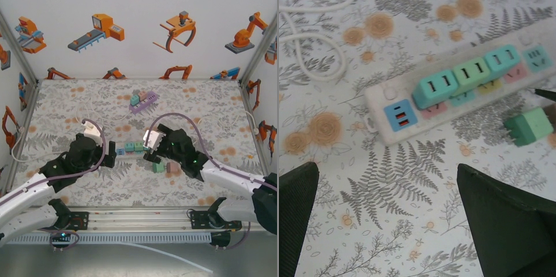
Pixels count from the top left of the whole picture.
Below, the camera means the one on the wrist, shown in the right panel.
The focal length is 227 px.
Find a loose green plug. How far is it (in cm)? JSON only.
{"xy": [526, 127], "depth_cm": 29.7}
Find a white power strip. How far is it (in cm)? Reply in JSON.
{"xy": [376, 107], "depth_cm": 28.2}
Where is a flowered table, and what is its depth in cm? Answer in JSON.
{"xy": [393, 184], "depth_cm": 29.9}
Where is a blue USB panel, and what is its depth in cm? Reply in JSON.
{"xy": [400, 115], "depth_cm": 28.5}
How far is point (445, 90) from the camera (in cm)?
24.4
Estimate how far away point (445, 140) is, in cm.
31.4
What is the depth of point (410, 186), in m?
0.30
